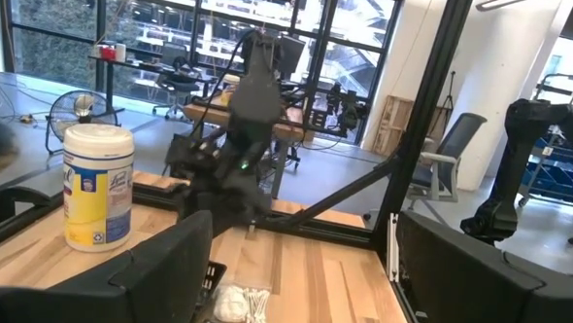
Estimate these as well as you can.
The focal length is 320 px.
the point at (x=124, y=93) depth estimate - 14.5 ft
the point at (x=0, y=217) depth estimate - 2.0 ft
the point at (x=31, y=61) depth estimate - 14.5 ft
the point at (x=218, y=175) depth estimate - 1.3 ft
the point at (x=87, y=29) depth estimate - 14.2 ft
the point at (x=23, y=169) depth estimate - 8.6 ft
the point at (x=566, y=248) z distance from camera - 10.6 ft
